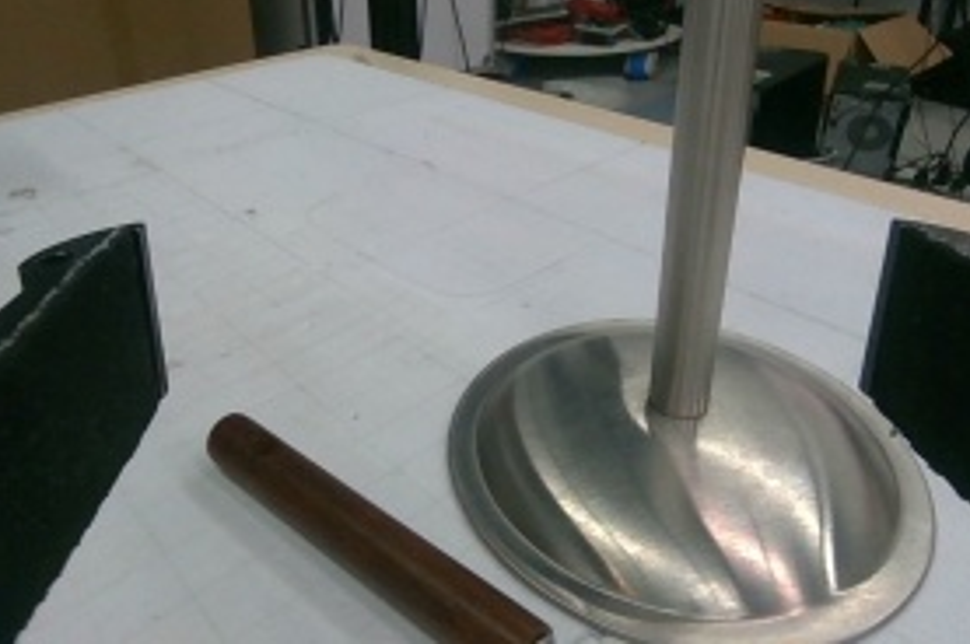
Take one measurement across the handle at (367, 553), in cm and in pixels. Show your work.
True size ≈ 1.7 cm
Opposite edges: (353, 574), (391, 520)
Size in the image = √((391 − 353)² + (574 − 520)²) = 66 px
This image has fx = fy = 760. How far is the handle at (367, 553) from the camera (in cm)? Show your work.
Distance = focal length × true size ÷ size in the image = 760 × 1.7 ÷ 66 = 19.6 cm
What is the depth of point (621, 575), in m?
0.198
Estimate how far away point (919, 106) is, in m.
2.482
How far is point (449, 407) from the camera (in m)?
0.272
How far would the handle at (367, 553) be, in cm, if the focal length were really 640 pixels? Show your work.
Distance = focal length × true size ÷ size in the image = 640 × 1.7 ÷ 66 = 16.5 cm
